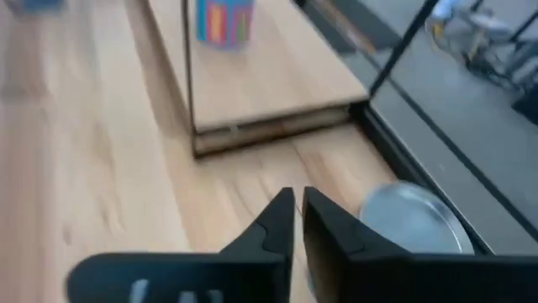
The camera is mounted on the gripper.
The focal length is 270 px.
[INFO] jaws-to-blue-lidded can at (x=223, y=15) translation (centimetres; use signs: + is right and down and forward): [-6, -9, 22]
